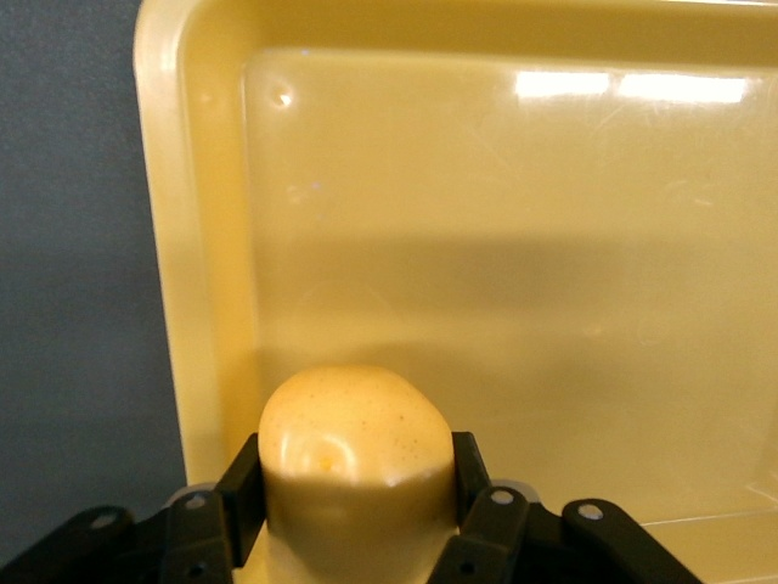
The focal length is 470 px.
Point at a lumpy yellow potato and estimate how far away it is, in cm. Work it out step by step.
Location: (358, 453)
Edge pixels: (264, 475), (452, 475)
Apparent size = 452 - 264 = 188 px
True size ≈ 5.2 cm
Distance from the camera = focal length × true size / apparent size = 470 × 5.2 / 188 = 13.0 cm
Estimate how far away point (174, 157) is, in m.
0.14
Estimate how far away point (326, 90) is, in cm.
16.7
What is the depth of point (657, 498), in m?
0.24
